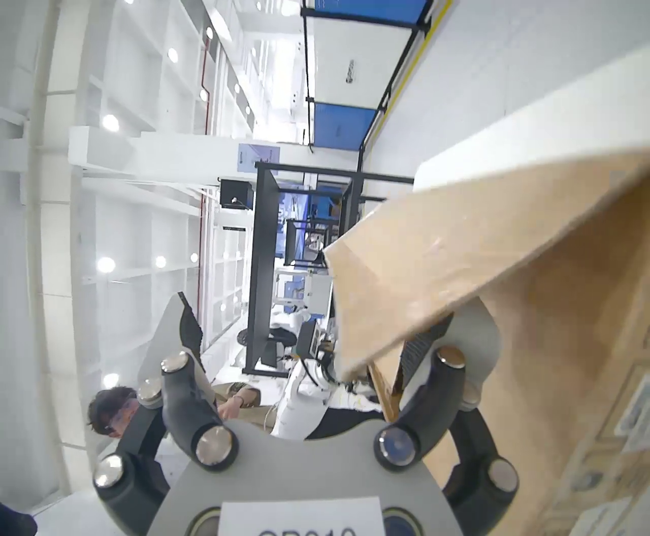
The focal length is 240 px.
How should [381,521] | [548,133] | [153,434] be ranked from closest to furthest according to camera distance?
[381,521]
[153,434]
[548,133]

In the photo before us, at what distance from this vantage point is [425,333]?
9.4 centimetres

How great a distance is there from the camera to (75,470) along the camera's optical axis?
3.058m

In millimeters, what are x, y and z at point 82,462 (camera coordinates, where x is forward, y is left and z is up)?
(3068, 3215, -2702)

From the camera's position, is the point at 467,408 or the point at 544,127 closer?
the point at 467,408

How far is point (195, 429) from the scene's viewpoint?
0.060 m

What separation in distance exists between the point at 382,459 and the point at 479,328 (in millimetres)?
50

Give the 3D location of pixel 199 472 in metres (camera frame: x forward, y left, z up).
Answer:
(0.052, 0.026, -0.045)

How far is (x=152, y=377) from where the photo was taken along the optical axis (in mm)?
77

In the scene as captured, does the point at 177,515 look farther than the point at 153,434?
No

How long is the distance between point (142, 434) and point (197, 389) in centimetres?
2.0

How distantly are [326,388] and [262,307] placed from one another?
0.533 meters

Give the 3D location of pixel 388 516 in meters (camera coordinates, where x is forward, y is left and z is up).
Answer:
(0.046, -0.014, -0.049)

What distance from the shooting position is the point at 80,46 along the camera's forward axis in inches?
96.00

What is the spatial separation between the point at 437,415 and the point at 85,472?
5236mm

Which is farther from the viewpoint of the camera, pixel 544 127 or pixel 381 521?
pixel 544 127

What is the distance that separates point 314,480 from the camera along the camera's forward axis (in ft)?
0.166

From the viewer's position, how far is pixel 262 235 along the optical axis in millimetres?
860

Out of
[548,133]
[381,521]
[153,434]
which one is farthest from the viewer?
[548,133]

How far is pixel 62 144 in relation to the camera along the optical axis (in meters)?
2.584

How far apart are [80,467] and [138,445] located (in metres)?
5.165

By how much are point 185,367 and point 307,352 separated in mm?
376

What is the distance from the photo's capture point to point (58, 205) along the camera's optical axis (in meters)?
2.762
